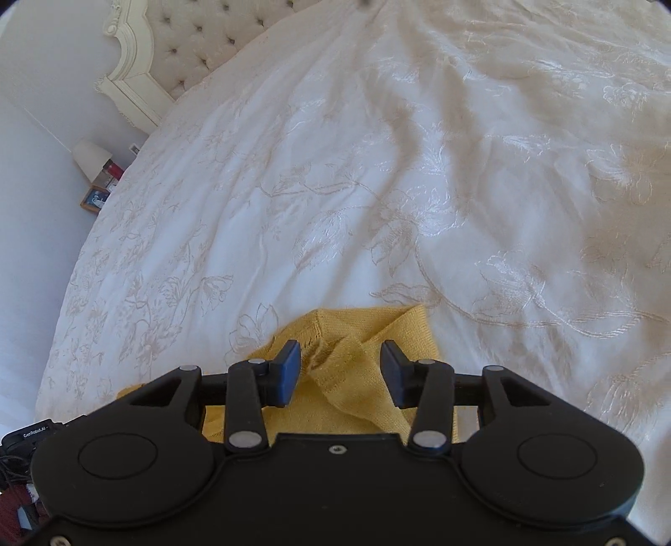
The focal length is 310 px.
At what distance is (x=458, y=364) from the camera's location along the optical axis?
164 millimetres

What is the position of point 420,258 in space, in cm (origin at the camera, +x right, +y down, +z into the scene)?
(5.4, -1.2, 20.6)

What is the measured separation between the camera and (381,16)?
0.548m

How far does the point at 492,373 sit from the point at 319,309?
0.142m

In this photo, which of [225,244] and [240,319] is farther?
[225,244]

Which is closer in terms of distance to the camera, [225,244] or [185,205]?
[225,244]

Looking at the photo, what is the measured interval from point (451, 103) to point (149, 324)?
1.458 ft

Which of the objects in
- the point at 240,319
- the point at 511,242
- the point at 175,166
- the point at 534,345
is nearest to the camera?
the point at 534,345

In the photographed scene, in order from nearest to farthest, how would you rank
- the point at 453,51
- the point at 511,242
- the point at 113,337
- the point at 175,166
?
the point at 511,242
the point at 453,51
the point at 113,337
the point at 175,166

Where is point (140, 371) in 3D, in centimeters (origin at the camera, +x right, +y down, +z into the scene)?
(-24.6, 11.7, 31.4)

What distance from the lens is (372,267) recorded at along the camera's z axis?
223 mm

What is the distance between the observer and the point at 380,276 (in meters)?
0.217

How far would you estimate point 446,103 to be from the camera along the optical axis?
279 millimetres

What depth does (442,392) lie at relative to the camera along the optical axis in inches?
3.03

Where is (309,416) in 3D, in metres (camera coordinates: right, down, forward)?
(-0.019, 0.088, 0.182)

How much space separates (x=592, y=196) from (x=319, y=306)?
212 millimetres

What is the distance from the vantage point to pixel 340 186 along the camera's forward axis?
0.943ft

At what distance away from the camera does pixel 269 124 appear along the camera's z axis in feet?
1.554

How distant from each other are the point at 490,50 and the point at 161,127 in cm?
123.9

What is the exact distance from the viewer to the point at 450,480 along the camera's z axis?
0.044 meters

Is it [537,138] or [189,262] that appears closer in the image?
[537,138]

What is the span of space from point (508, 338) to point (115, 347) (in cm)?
49.9

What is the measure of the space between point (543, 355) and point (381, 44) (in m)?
0.567
